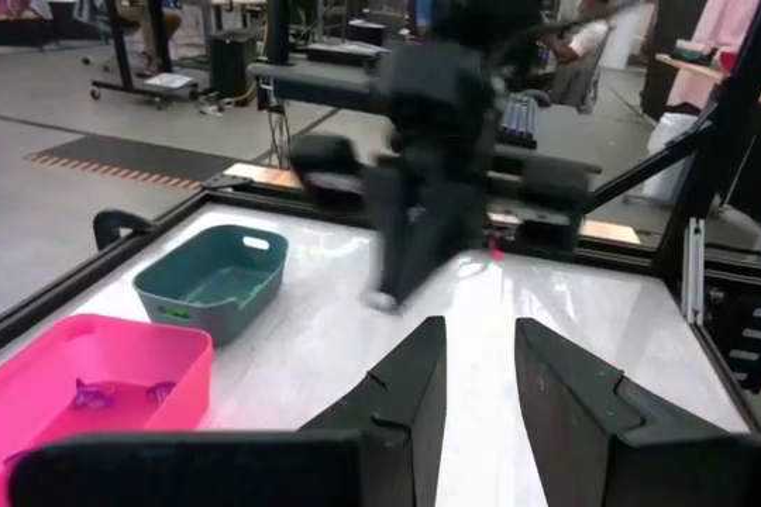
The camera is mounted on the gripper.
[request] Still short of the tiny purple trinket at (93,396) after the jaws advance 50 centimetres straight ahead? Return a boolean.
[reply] false
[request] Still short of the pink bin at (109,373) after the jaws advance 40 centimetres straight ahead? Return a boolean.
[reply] false
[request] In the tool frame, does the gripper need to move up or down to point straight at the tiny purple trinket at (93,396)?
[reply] down
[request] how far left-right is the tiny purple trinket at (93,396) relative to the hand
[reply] left: 298 millimetres
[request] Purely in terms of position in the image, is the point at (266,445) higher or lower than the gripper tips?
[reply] lower
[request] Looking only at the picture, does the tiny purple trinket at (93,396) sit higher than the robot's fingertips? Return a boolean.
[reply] false
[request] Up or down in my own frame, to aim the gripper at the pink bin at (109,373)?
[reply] down
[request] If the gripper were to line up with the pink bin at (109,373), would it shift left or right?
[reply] left
